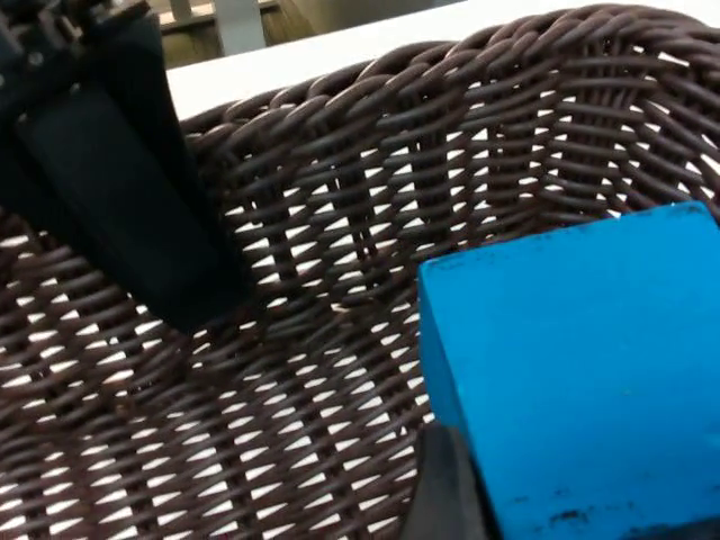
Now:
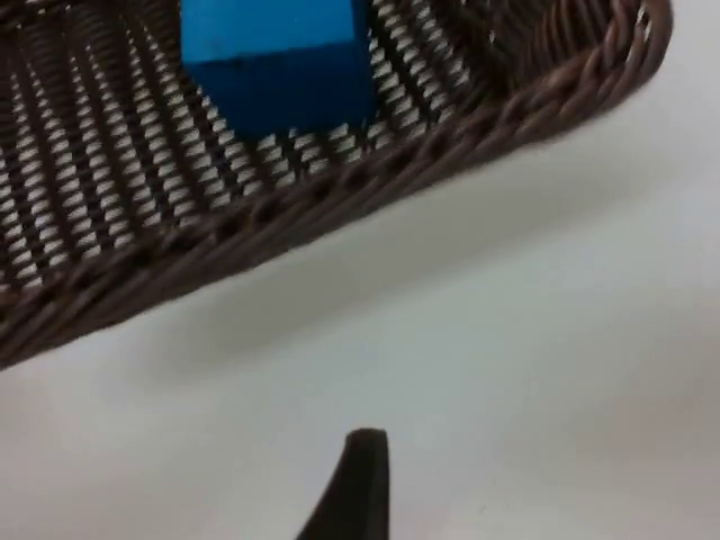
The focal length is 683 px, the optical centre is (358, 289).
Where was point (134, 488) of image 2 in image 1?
out of view
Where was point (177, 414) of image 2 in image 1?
out of view
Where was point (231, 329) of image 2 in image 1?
out of view
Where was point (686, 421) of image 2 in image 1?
out of view
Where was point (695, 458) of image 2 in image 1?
out of view
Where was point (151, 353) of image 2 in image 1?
out of view
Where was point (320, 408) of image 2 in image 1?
out of view
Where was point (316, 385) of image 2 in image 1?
out of view
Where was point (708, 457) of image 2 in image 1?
out of view
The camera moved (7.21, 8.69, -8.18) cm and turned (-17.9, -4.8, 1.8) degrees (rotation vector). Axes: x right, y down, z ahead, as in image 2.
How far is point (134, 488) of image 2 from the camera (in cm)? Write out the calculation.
Same point in image 1: out of view, so can't triangulate
Depth by eye ≈ 35.9 cm
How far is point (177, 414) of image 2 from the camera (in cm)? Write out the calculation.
Same point in image 1: out of view, so can't triangulate
Depth by eye ≈ 37.1 cm
